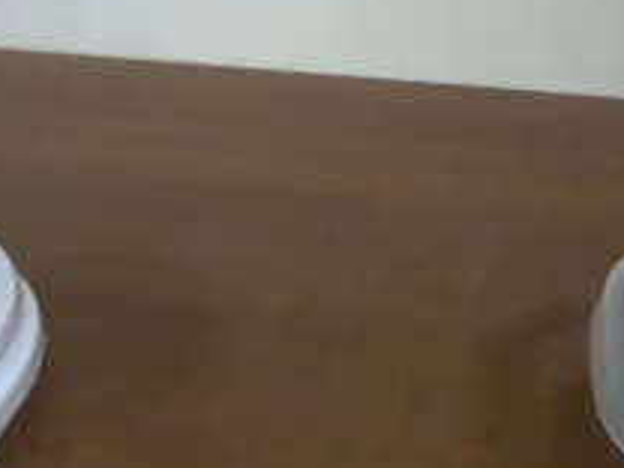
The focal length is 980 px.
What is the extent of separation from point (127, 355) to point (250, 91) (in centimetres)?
25.8

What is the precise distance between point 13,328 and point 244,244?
123mm

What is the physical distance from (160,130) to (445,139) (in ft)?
0.529

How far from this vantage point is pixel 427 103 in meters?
0.597

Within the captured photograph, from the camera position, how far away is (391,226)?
476 millimetres

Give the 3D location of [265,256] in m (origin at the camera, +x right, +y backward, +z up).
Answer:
(-0.019, -0.460, -0.010)

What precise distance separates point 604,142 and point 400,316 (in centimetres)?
20.6

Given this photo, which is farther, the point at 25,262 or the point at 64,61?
the point at 64,61

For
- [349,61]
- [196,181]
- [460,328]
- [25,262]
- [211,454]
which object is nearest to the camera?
[211,454]

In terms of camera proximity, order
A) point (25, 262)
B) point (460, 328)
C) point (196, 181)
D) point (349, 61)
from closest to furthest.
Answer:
point (460, 328) → point (25, 262) → point (196, 181) → point (349, 61)

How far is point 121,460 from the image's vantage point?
0.354m

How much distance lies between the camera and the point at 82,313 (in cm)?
42.8

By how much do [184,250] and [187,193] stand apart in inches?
2.17

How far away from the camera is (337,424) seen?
0.361 meters

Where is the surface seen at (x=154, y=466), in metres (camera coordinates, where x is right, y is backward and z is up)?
(-0.051, -0.350, -0.078)

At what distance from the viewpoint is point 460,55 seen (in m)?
0.613

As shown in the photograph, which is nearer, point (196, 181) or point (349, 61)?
point (196, 181)

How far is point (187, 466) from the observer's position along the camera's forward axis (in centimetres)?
34.9

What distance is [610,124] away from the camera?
0.566 m

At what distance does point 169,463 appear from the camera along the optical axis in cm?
35.1

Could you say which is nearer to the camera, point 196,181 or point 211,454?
point 211,454

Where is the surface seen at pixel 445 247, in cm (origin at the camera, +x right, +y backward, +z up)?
(6.4, -45.8, -0.6)

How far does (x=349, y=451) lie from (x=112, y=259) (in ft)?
0.540
